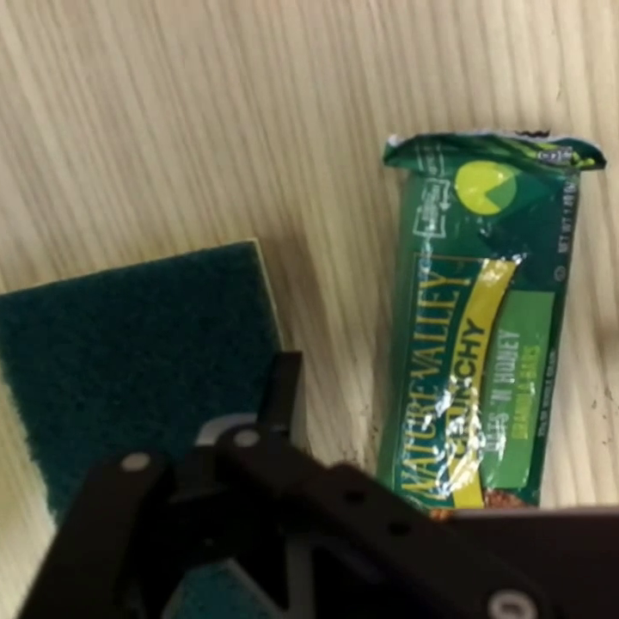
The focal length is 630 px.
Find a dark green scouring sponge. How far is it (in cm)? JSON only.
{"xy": [135, 345], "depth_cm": 16.0}
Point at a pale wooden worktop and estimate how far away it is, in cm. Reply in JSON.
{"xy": [144, 173], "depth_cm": 16.7}
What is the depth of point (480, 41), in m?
0.163
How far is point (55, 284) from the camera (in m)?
0.158
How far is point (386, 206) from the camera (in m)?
0.171
